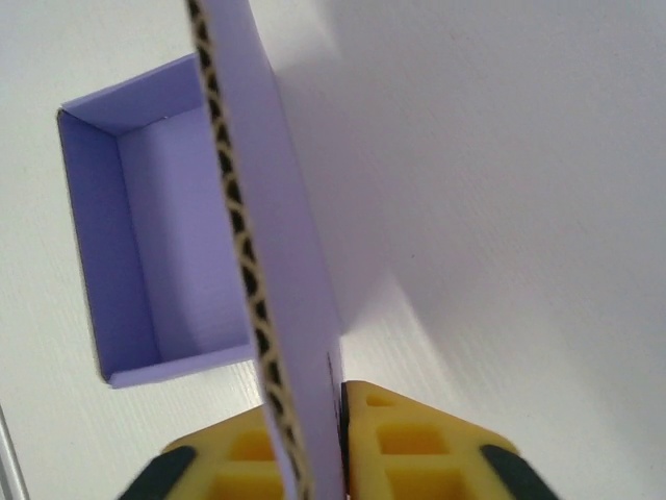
1. Judging from the image, how far is the open tray at (156, 240) from the spot at pixel (177, 457)?
A. 9 cm
B. 19 cm
C. 5 cm
D. 2 cm
B
2. Judging from the image, how far is the spot at pixel (486, 194) from the spot at pixel (412, 138)?
A. 2 cm
B. 5 cm
C. 8 cm
D. 1 cm
B
3. Judging from the image, how far is the spot at pixel (43, 160) from the spot at pixel (552, 75)?
A. 31 cm
B. 20 cm
A
4. Judging from the image, how far is the spot at pixel (404, 136) from the spot at pixel (80, 441)?
A. 11 cm
B. 7 cm
C. 26 cm
D. 17 cm
C
5. distance from camera to the spot at pixel (404, 136)?
A. 20 cm
B. 31 cm
C. 48 cm
A
6. Next: depth of the open tray at (156, 240) minus depth of the spot at pixel (486, 194).
A. 2 cm
B. 4 cm
B
7. How much farther off is the spot at pixel (80, 441) than the spot at pixel (412, 138)?
A. 5 cm
B. 7 cm
A
